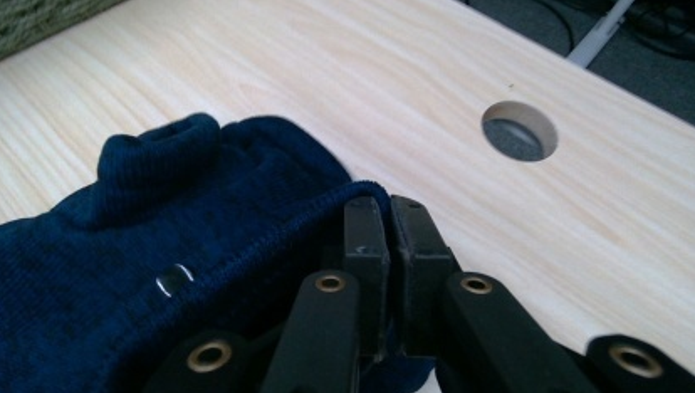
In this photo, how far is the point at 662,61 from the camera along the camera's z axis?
151.9 cm

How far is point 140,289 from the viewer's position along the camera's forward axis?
16.4 centimetres

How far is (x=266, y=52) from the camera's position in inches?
10.33

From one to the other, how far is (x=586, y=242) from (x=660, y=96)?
1.679 m

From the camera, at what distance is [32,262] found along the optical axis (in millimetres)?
165

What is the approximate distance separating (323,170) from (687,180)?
9.11 inches

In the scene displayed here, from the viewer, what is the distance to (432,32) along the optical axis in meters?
0.285

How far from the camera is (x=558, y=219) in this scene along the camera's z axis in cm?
21.5

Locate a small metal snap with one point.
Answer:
[173, 277]

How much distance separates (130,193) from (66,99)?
0.117 m

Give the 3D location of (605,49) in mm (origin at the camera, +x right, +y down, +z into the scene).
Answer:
(1091, -622, 1542)

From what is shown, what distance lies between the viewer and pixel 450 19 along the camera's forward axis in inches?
11.60

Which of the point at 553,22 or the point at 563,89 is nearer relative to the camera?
the point at 563,89

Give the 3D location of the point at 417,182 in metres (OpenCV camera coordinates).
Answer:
(0.042, -0.009, 0.219)

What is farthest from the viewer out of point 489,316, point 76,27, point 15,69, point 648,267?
point 76,27

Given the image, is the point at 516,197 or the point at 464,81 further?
the point at 464,81

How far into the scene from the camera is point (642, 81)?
4.786ft

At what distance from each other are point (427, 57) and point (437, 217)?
130 mm
